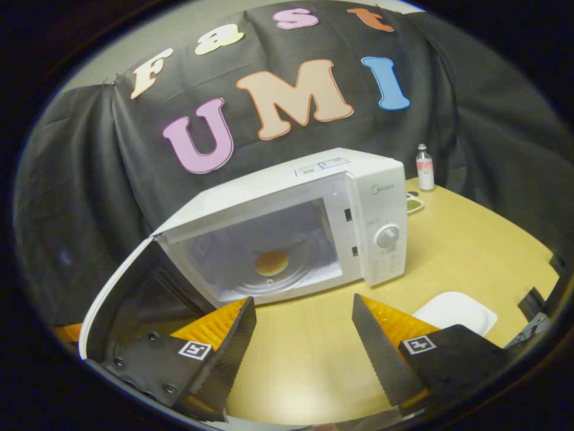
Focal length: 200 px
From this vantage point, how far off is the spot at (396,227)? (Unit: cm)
25.3
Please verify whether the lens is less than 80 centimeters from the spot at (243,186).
yes
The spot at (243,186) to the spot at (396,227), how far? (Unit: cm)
29.7
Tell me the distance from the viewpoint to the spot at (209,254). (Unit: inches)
17.9
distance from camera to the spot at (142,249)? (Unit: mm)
242
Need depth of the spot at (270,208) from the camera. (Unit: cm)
27.7
